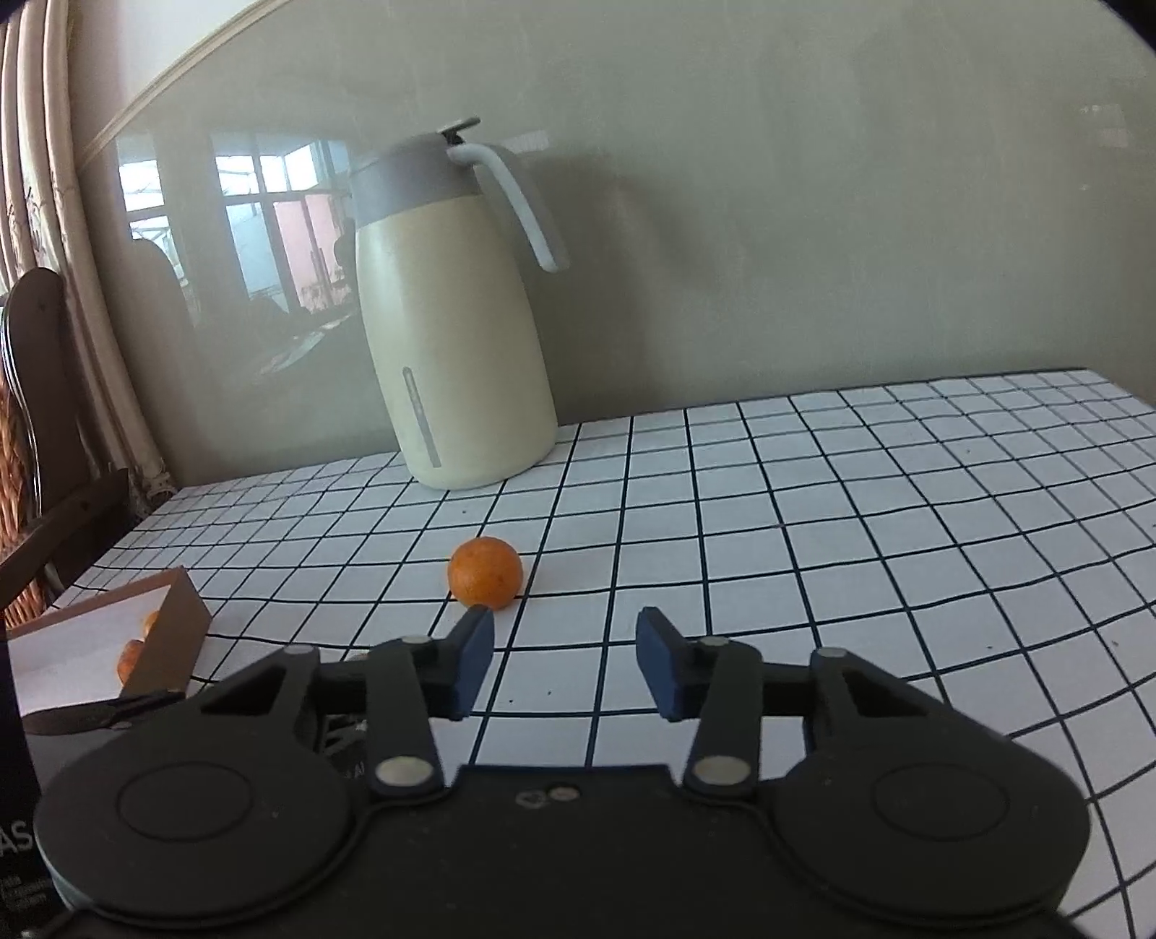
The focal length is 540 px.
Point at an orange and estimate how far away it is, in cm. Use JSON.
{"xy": [483, 572], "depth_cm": 26.3}
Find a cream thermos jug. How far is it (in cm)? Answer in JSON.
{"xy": [451, 334], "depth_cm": 35.9}
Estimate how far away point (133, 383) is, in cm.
58.8
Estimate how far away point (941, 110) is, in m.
0.311
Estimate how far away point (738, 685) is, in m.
0.077
